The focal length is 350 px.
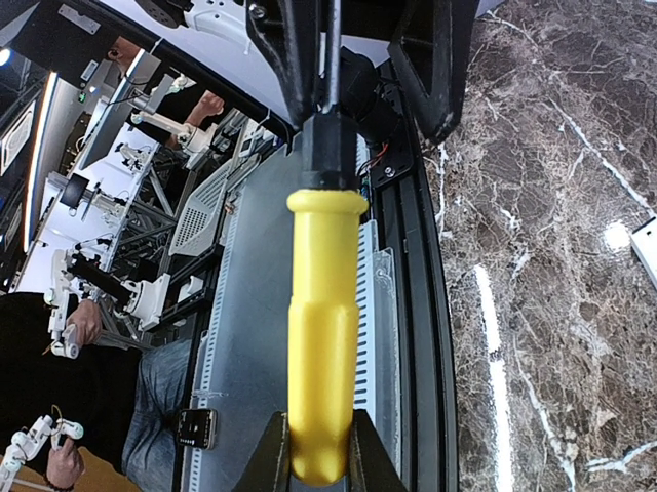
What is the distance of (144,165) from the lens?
10.766 ft

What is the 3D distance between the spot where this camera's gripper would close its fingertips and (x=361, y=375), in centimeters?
28.4

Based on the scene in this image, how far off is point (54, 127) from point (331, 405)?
6.122 meters

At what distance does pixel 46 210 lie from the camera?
267.6 cm

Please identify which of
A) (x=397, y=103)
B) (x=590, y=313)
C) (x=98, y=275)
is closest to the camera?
(x=590, y=313)

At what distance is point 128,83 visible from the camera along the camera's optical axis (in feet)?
2.266

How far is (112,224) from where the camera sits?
2.909 meters

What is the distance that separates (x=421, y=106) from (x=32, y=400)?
95.6 centimetres

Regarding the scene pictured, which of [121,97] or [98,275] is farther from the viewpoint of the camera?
[98,275]

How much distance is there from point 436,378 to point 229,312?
17.24 inches

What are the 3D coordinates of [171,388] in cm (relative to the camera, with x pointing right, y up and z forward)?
(-40.0, -38.9, 85.2)

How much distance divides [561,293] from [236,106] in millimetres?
669

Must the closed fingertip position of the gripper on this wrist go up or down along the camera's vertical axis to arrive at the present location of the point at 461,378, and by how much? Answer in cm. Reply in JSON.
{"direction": "down", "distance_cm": 6.5}

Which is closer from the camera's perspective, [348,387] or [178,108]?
[348,387]

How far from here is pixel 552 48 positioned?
0.325m

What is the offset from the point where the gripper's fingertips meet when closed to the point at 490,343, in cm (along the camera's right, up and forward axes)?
(14.9, -3.3, 18.0)

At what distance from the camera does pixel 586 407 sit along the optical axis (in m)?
0.189

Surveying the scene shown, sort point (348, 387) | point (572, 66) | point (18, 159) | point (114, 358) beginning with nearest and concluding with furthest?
point (348, 387), point (572, 66), point (114, 358), point (18, 159)

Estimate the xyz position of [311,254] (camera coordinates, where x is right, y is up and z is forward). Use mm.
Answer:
(-2, -2, 77)

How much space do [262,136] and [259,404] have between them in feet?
2.153

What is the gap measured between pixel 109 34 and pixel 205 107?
0.569 meters

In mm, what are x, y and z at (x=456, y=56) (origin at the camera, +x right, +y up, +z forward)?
(38, 53, 83)

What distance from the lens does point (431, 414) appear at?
0.284 meters

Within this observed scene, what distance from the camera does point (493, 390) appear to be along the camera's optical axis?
0.253 metres

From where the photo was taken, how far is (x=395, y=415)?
30.8 centimetres

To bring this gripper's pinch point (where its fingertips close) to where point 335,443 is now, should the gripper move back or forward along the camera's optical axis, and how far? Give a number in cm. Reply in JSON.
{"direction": "back", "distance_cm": 1.8}

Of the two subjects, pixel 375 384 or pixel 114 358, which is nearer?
pixel 375 384
